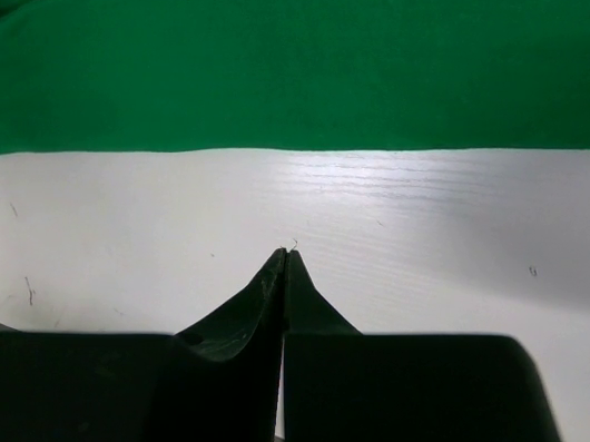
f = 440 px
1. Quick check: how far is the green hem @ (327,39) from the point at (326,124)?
3.5 cm.
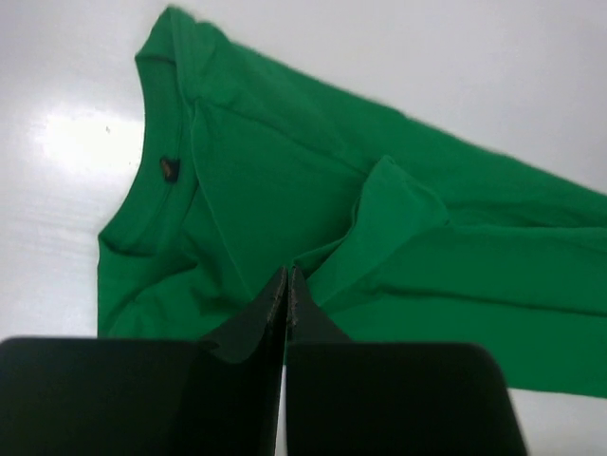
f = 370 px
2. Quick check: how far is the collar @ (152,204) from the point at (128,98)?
7.6 cm.
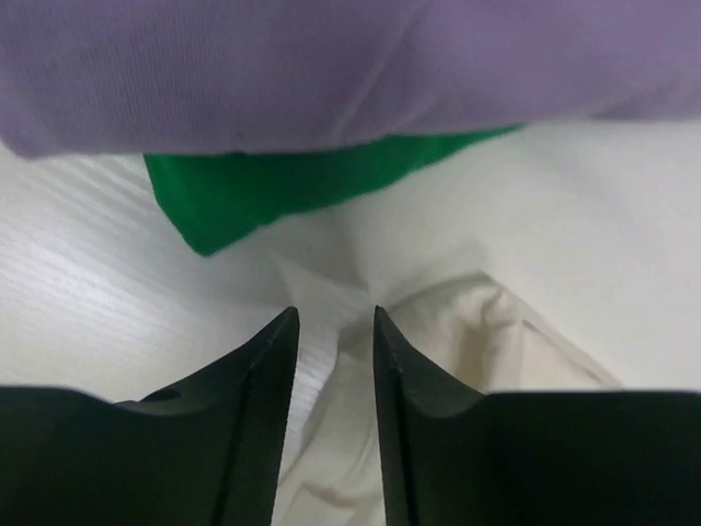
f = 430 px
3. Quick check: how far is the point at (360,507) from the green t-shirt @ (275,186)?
14.4 cm.
